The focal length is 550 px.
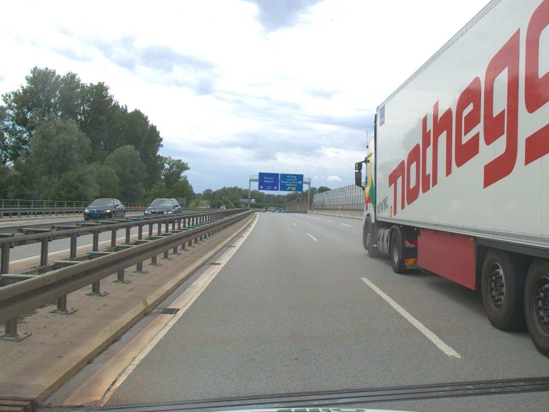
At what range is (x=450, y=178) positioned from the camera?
852cm

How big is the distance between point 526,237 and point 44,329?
5.42 meters

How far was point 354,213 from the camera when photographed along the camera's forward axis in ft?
220

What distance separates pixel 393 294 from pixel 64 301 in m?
5.45

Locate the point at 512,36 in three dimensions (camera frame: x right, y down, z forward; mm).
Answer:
(2757, -1867, 6336)

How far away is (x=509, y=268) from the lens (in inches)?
260

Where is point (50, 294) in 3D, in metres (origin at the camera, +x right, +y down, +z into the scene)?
(-2.26, 0.85, 5.69)

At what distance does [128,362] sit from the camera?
219 inches

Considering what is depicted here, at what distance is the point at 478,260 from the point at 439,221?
1.65 metres

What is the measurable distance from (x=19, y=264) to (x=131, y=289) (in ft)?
10.6

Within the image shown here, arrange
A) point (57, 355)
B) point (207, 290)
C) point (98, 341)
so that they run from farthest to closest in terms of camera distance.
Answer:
point (207, 290)
point (98, 341)
point (57, 355)

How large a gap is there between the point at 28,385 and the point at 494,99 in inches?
229

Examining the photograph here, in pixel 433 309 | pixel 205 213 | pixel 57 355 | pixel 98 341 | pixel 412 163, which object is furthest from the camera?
pixel 205 213

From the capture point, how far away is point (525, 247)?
6013mm

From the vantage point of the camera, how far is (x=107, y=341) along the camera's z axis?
6084 mm

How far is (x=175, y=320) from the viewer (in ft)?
24.9

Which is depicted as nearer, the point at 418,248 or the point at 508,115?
the point at 508,115

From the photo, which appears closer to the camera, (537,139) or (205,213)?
(537,139)

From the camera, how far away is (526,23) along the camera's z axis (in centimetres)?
596

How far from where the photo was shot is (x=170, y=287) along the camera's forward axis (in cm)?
986

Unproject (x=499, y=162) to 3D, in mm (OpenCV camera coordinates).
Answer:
(2749, -500, 6683)

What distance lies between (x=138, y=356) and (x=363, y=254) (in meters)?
12.4

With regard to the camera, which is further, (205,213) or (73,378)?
(205,213)
